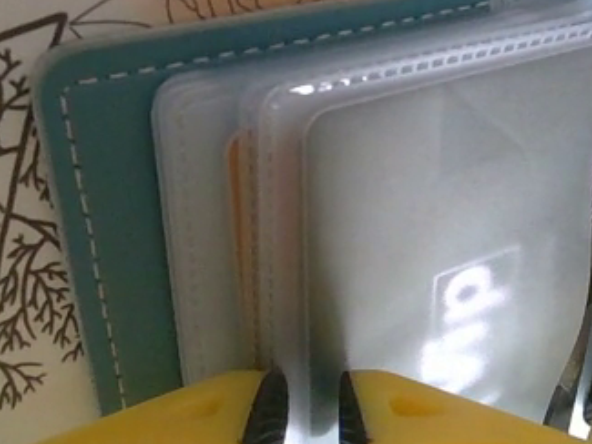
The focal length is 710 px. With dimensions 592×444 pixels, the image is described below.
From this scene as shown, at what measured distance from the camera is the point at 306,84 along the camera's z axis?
74mm

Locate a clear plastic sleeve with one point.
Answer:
(432, 177)

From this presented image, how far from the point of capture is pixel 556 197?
0.335 ft

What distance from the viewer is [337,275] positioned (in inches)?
3.42

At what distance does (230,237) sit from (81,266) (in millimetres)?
17

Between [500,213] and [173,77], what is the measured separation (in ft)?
0.160

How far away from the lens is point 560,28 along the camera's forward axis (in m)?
0.089

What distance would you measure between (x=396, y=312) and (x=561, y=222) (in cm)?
3.1

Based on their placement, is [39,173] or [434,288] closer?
[39,173]

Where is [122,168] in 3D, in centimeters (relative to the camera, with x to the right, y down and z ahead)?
(-1.9, -0.6, 7.8)

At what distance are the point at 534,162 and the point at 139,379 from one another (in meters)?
0.059

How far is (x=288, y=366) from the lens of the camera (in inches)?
3.62

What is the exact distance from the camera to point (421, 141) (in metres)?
0.084

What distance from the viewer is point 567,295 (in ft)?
0.378

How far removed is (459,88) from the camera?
84mm

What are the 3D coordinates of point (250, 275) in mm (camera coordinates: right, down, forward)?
(-5, 6, 85)
